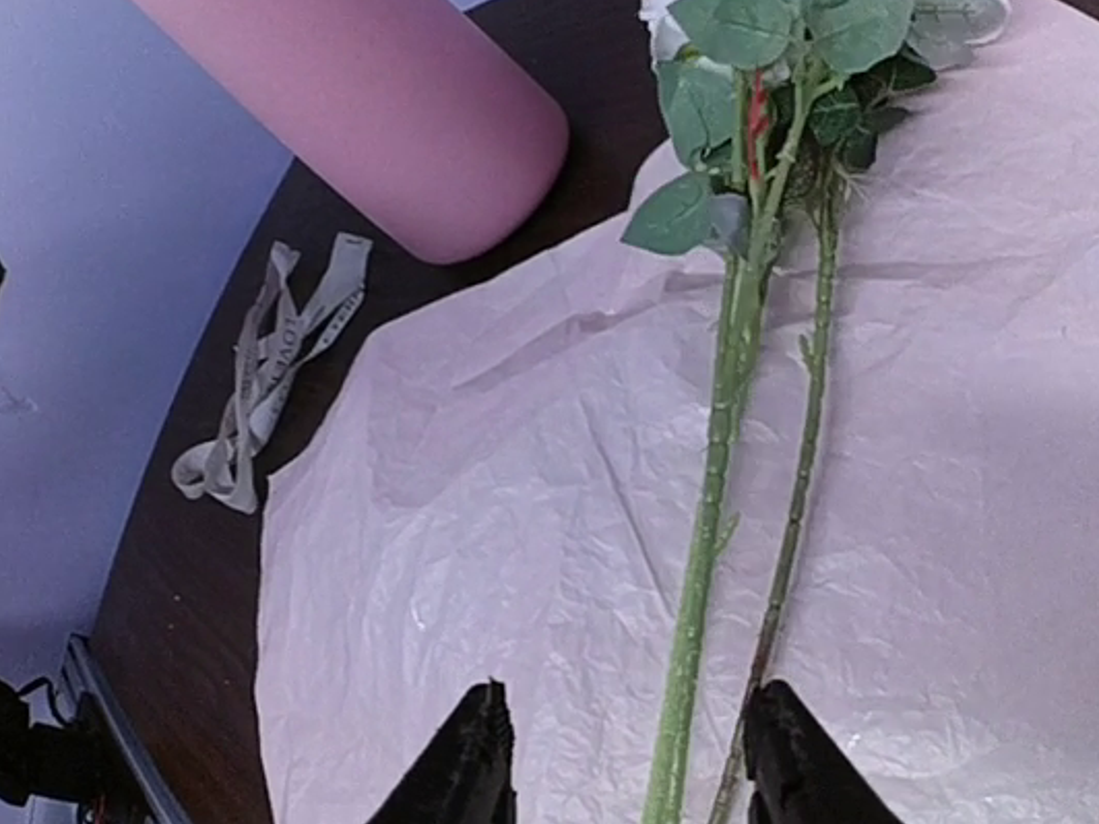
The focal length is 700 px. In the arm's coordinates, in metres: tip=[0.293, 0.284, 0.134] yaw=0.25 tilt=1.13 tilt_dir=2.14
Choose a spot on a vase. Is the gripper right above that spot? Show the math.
Vase: pixel (352, 60)
Where the gripper would land: (855, 727)
Error right in the image ≈ -0.125 m
Error up in the image ≈ 0.255 m
Image right, in the arm's axes = (cos(yaw), sin(yaw)) = (cos(0.25), sin(0.25)) = (0.969, 0.247)
Image up, in the arm's axes = (-sin(yaw), cos(yaw)) = (-0.247, 0.969)
Move = error right × image right + error up × image up = -0.125 × (0.969, 0.247) + 0.255 × (-0.247, 0.969) = (-0.184, 0.216) m
Goal = tip + move = (0.293, 0.284) + (-0.184, 0.216) = (0.109, 0.500) m
Distance to move = √((-0.184)² + 0.216²) = 0.284 m
Lined up (within 0.02 m)? 0.284 ≥ 0.02, so no
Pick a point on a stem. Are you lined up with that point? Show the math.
Stem: pixel (829, 215)
Where the gripper would land: (855, 727)
Error right in the image ≈ 0.025 m, after correcting for the viewing angle (in raw pixels, the point is left of the landing spot)
Error up in the image ≈ 0.172 m
Image right, in the arm's axes = (cos(yaw), sin(yaw)) = (cos(0.25), sin(0.25)) = (0.969, 0.247)
Image up, in the arm's axes = (-sin(yaw), cos(yaw)) = (-0.247, 0.969)
Move = error right × image right + error up × image up = 0.025 × (0.969, 0.247) + 0.172 × (-0.247, 0.969) = (-0.018, 0.173) m
Goal = tip + move = (0.293, 0.284) + (-0.018, 0.173) = (0.275, 0.457) m
Distance to move = √((-0.018)² + 0.173²) = 0.174 m
Lined up (within 0.02 m)? 0.174 ≥ 0.02, so no
